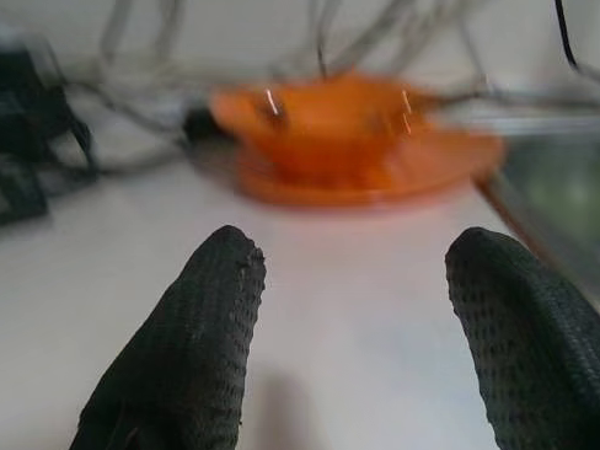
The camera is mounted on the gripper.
In camera coordinates, the spot at column 528, row 357 has a depth of 6.7 cm.
distance from the spot at column 512, row 339 to the spot at column 133, row 358 is roughly 5.3 cm
The range from the camera to the spot at column 512, row 339 is 7.2 cm.
The spot at column 171, row 347 sits 6.6 cm from the camera.
Relative to the camera, the spot at column 256, row 183 sits at a depth of 36.3 cm.
The spot at column 385, row 189 and the spot at column 256, row 183 are 9.4 cm apart.
